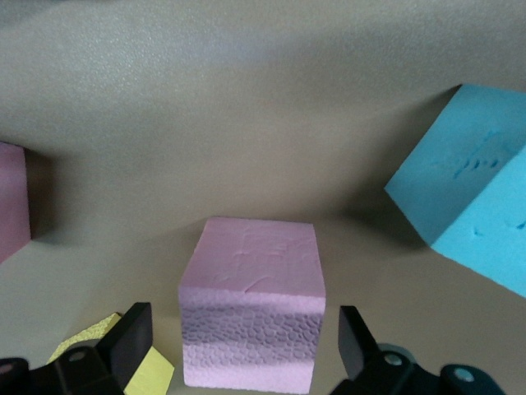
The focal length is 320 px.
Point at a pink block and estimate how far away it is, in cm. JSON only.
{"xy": [251, 309], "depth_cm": 12.9}
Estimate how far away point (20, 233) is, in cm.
18.4
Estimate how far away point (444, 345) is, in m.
0.217
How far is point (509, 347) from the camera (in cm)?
21.5
